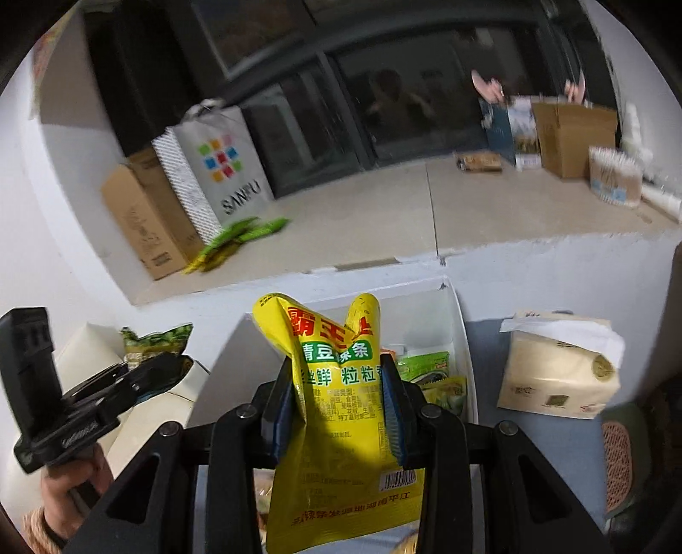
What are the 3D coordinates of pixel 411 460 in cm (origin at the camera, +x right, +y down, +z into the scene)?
(2.3, 5.0, 6.5)

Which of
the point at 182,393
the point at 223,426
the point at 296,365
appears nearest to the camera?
the point at 223,426

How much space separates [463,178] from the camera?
0.465 m

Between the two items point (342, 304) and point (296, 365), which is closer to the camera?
point (296, 365)

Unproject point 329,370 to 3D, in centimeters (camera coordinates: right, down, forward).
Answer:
(-0.3, 3.0, 10.2)

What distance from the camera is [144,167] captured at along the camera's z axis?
53.2cm

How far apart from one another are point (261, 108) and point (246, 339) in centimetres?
80.9

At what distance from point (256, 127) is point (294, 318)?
0.938 metres

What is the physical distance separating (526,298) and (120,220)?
1.051 metres

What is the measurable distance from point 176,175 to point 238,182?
21.6cm

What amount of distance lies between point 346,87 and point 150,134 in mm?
842

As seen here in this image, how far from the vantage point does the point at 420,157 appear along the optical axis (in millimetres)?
697

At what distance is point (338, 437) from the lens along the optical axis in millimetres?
93

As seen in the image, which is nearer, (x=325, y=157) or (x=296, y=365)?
(x=296, y=365)

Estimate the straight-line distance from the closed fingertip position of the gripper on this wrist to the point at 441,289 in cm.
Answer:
20.2

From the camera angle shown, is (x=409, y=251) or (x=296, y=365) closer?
(x=296, y=365)

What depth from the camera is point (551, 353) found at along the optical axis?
0.601ft

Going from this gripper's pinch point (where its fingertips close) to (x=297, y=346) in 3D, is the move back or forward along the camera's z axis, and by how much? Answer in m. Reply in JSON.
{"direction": "back", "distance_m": 0.020}

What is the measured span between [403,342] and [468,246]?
6.11 inches

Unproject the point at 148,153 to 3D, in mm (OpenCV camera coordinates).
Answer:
(-548, -413, 539)

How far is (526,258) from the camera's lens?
26.3cm

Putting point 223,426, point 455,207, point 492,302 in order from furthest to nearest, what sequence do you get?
point 455,207 → point 492,302 → point 223,426

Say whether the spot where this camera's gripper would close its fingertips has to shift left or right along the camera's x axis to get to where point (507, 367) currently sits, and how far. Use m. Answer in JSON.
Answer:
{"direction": "right", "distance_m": 0.168}

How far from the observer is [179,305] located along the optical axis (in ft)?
1.857

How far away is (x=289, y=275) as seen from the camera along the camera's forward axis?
39.9 cm

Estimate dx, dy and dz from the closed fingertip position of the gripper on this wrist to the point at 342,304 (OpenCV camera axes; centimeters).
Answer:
(0.7, -2.4, 20.1)

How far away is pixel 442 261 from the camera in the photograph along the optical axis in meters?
0.308
